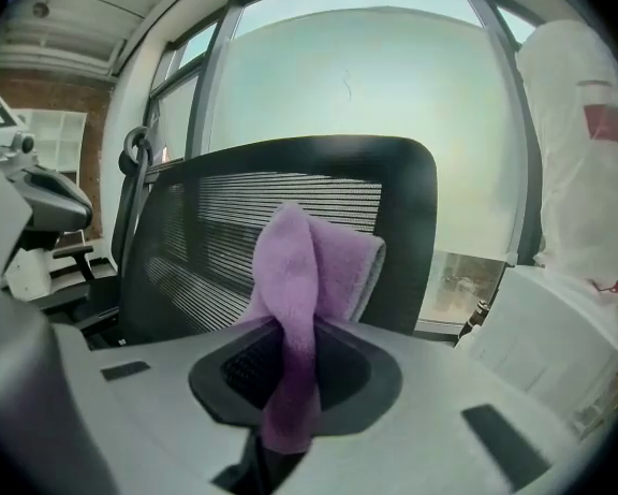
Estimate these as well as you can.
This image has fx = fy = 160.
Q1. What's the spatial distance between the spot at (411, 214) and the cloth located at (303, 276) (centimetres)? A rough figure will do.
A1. 9 centimeters

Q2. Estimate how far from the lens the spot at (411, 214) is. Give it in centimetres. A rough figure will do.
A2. 11 centimeters

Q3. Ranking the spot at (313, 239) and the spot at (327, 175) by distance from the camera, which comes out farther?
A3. The spot at (327, 175)

